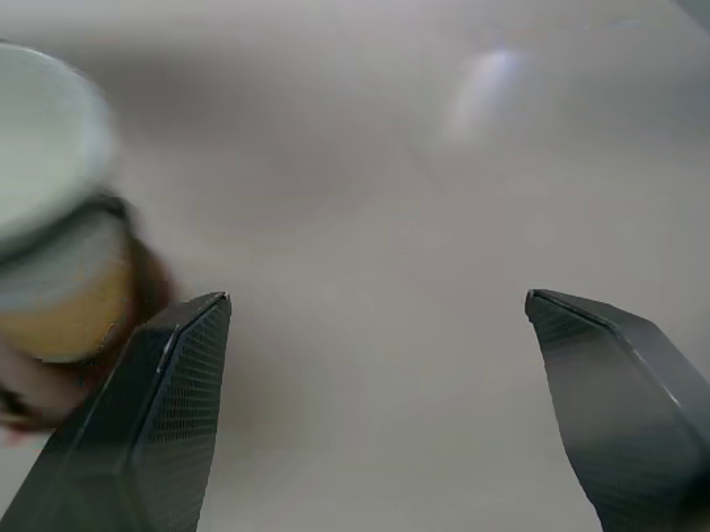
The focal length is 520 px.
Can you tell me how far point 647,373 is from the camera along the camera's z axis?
68mm

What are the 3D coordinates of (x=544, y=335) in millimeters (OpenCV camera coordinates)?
(35, 13, 97)

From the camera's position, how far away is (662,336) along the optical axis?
76 mm

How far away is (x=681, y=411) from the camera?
2.48 inches

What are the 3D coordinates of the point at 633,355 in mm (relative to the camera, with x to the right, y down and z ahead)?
(37, 12, 71)

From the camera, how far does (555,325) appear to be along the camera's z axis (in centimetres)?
9.3

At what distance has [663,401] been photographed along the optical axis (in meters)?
0.065

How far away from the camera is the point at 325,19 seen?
0.409 m

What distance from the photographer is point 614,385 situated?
7.4 centimetres

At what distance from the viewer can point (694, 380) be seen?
6.8 centimetres

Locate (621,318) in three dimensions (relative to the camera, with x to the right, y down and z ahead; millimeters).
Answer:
(40, 8, 80)

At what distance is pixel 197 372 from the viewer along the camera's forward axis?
0.260ft
